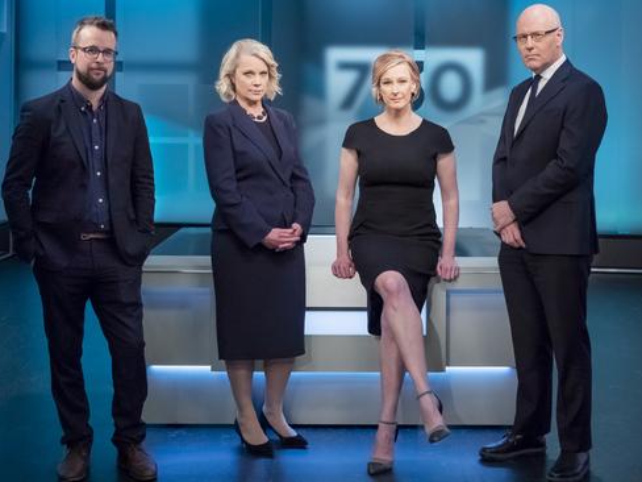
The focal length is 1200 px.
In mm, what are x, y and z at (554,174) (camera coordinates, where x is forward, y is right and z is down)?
(3983, 770, -219)

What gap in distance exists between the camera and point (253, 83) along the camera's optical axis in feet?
14.1

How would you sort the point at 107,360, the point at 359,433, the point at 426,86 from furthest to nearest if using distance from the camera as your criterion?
the point at 426,86 → the point at 107,360 → the point at 359,433

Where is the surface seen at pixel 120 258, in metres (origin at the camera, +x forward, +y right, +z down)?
(3.96, -0.66, 0.06)

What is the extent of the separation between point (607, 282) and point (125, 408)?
620 centimetres

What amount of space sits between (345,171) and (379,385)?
1022mm

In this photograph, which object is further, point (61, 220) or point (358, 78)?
point (358, 78)

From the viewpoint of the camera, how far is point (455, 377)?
16.1ft

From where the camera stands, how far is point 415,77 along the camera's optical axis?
4194 mm

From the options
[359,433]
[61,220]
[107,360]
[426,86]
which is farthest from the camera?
[426,86]

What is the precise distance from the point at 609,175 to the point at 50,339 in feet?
23.6

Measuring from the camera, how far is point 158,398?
4892 mm

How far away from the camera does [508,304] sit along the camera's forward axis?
4313 millimetres

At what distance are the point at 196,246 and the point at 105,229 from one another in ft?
4.30

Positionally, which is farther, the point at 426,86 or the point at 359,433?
the point at 426,86

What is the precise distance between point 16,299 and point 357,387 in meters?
4.09

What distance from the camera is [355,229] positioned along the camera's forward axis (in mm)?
4358

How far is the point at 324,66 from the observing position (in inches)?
413

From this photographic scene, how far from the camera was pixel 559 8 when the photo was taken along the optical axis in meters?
10.2

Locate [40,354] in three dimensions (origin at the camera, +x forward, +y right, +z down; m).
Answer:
(6.40, -1.50, 0.61)

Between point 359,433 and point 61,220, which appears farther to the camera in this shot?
point 359,433

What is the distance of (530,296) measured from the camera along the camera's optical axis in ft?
13.9

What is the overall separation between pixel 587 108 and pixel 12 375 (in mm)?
3231
